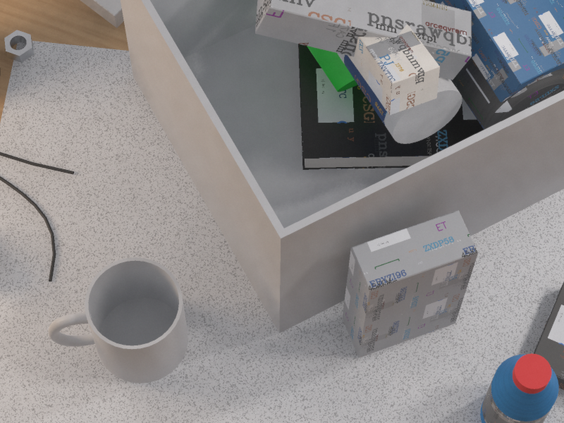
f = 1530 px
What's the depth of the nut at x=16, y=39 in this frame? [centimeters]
150 centimeters
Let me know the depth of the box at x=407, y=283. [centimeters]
124 centimeters
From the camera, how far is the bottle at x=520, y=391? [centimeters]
125 centimeters
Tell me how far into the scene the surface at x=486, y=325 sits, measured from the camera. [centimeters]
139 centimeters
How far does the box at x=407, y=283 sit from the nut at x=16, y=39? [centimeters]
50 centimeters
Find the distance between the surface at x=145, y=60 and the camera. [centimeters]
139 centimeters
